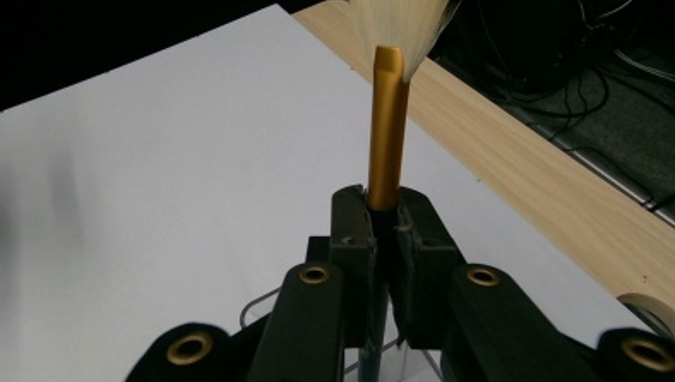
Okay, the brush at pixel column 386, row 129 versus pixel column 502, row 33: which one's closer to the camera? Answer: The brush at pixel column 386, row 129
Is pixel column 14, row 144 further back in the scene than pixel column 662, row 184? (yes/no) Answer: No
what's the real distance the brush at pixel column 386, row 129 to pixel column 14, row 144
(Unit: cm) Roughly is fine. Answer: About 50 cm
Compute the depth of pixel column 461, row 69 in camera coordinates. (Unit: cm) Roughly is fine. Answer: About 141 cm
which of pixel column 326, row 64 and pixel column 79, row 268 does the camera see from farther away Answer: Pixel column 326, row 64
